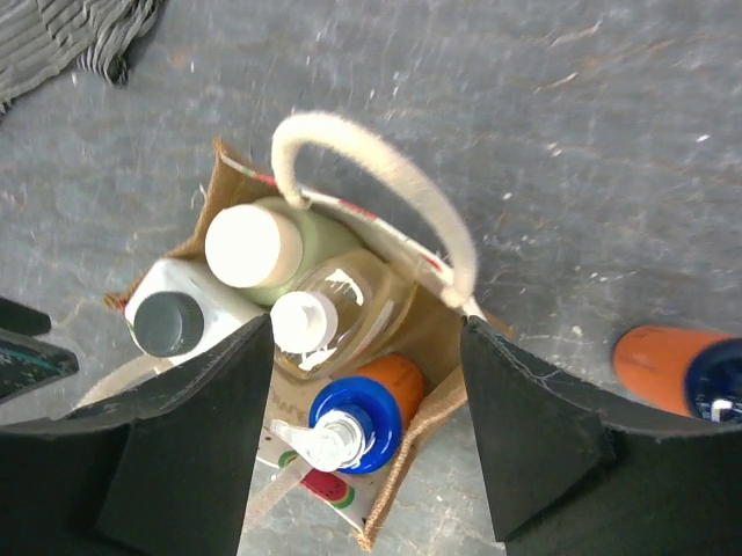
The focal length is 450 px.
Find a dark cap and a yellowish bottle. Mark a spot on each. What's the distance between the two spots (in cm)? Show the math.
Dark cap: pixel (168, 319), depth ≈ 23.7 cm
Yellowish bottle: pixel (349, 306), depth ≈ 24.1 cm
Gap in the image plane ≈ 9.5 cm
Depth gap = 24.1 - 23.7 = 0.4 cm
Straight-line distance = √(gap in the image plane² + depth gap²) = √(9.5² + 0.4²) = 9.5 cm
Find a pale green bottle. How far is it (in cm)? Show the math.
Location: (263, 243)
Edges: (217, 277), (315, 212)
Size in pixels = √((315 - 217)² + (277 - 212)²) = 118 px
Real size ≈ 7.1 cm
Depth = focal length · real size / size in pixels = 450 · 7.1 / 118 = 27.1 cm
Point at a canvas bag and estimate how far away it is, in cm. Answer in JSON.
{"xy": [364, 504], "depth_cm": 25.6}
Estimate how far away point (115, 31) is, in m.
0.46
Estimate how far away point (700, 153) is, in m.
0.35
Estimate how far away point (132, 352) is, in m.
0.45
